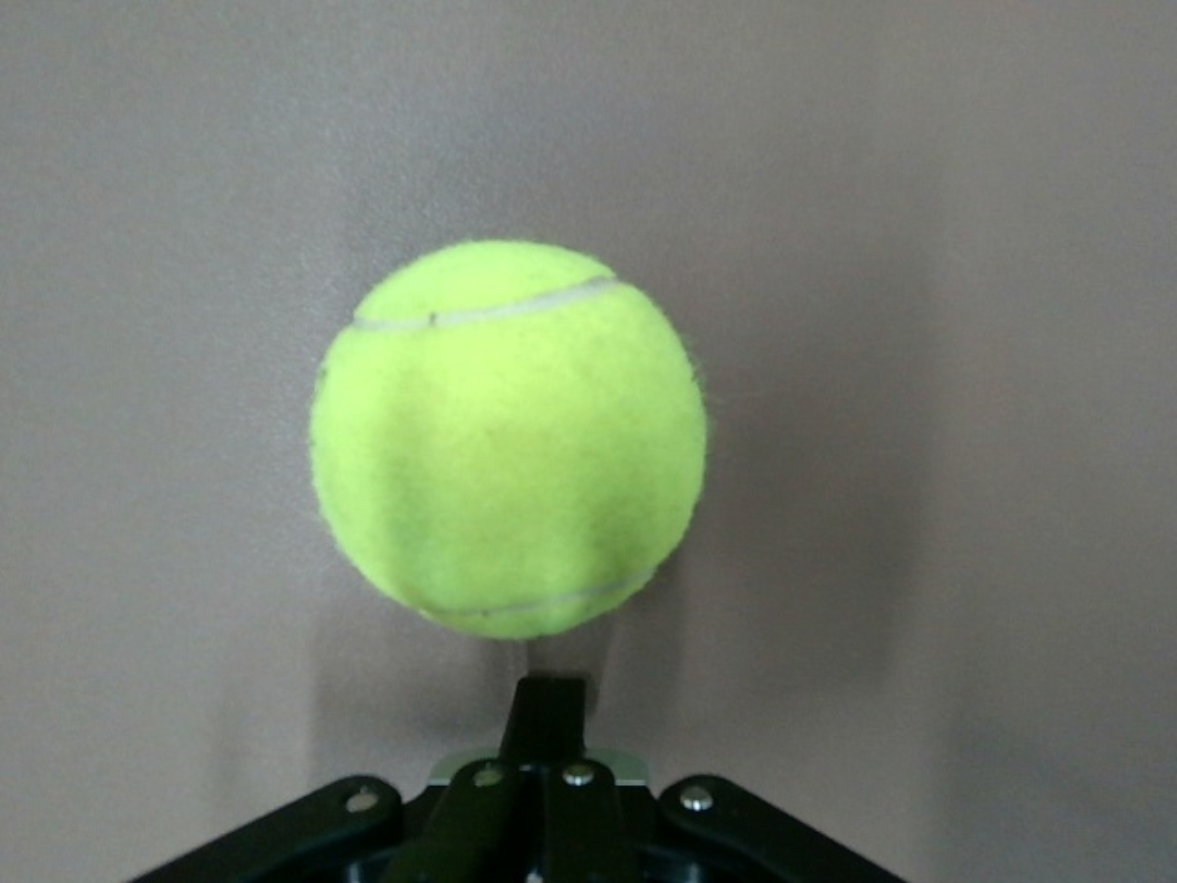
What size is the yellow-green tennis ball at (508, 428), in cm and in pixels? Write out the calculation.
Real span ≈ 6.2 cm
Endpoints: (508, 241), (508, 637)
Apparent span = 637 - 241 = 396 px
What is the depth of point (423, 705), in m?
0.153
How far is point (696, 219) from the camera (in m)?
0.151
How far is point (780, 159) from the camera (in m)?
0.151
